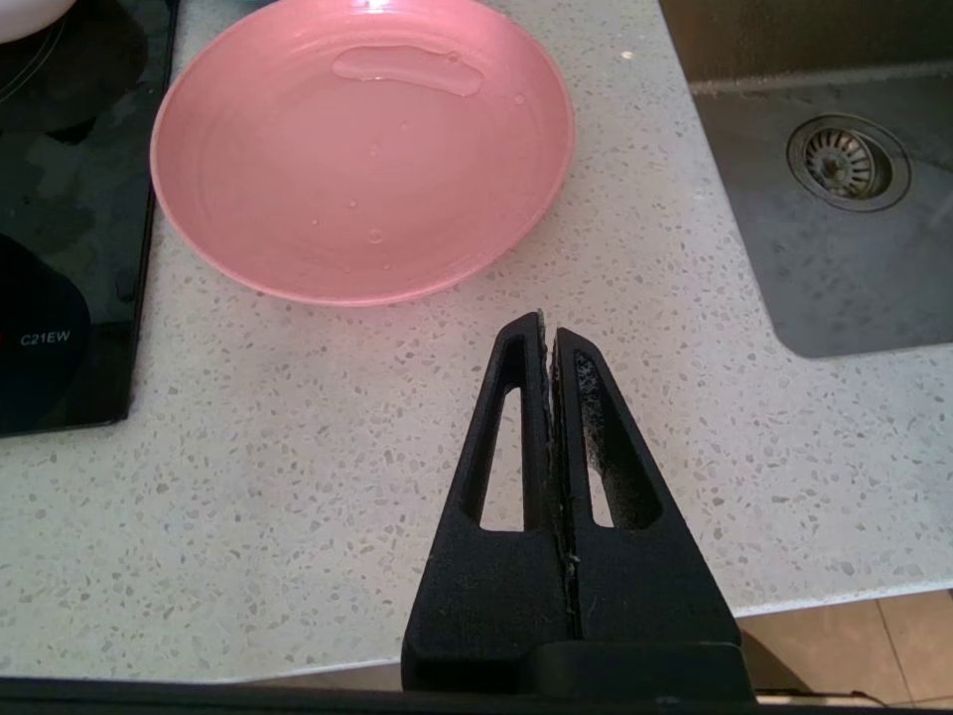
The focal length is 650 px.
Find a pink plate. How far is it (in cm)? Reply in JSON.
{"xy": [358, 149], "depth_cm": 34.7}
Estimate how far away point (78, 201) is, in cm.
32.6
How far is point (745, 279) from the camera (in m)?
0.308
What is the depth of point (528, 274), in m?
0.309
